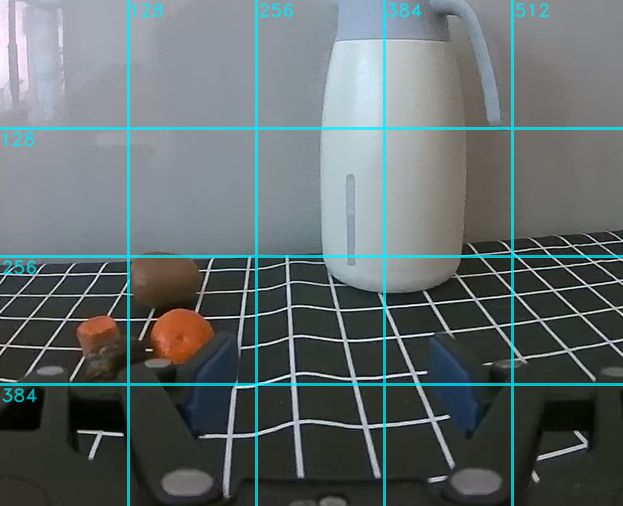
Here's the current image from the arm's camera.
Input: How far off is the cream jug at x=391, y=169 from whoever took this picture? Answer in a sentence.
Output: The picture puts the cream jug at x=391, y=169 at a depth of 375 mm.
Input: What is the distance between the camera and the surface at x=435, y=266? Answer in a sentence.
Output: From where the picture was taken, the surface at x=435, y=266 is about 408 mm away.
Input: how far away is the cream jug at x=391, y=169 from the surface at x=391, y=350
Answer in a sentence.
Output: The distance of the surface at x=391, y=350 from the cream jug at x=391, y=169 is about 139 mm.
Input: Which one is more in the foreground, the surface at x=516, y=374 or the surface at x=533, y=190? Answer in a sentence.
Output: Weighing the surface at x=516, y=374 against the surface at x=533, y=190 for camera distance, the nearer is the surface at x=516, y=374.
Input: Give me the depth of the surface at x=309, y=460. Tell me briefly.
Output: The surface at x=309, y=460 sits 232 mm from the camera.
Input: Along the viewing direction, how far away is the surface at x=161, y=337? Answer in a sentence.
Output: Along the camera's viewing axis, the surface at x=161, y=337 is 301 mm out.
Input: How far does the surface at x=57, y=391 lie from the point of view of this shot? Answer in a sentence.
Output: From the viewpoint of this photo, the surface at x=57, y=391 is 78 mm away.
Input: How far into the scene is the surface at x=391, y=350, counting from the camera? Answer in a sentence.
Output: The surface at x=391, y=350 appears at a camera distance of 335 mm.
